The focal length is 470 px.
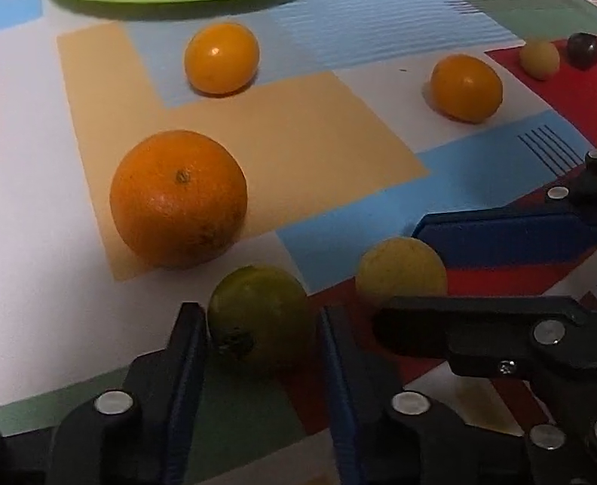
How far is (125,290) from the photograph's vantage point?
0.443 ft

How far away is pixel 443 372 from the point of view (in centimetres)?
13.0

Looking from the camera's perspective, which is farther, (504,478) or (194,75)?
(194,75)

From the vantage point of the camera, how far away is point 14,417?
105 millimetres

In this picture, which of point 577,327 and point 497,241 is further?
point 497,241

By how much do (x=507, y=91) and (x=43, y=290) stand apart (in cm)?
24.4

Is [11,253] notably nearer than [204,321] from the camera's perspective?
No

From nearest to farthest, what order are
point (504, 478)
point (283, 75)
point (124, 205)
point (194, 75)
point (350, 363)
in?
point (504, 478) → point (350, 363) → point (124, 205) → point (194, 75) → point (283, 75)

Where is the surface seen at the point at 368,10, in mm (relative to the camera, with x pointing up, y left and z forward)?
(150, -49, 273)

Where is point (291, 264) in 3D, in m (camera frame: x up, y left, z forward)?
(-0.007, 0.002, 0.148)

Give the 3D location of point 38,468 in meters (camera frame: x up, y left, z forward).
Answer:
(-0.040, 0.043, 0.064)

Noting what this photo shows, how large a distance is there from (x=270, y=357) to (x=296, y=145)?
0.318ft

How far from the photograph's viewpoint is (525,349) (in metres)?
0.089

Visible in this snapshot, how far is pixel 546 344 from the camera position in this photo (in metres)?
0.084

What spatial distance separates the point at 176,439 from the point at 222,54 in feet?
0.509

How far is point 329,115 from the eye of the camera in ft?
0.649

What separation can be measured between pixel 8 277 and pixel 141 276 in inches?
1.83

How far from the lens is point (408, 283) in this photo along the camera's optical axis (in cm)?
12.5

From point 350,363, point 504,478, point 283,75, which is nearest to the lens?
point 504,478

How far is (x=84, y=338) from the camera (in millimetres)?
123

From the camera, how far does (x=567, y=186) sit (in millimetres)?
124

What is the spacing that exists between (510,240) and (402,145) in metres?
0.077

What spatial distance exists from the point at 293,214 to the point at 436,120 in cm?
9.2
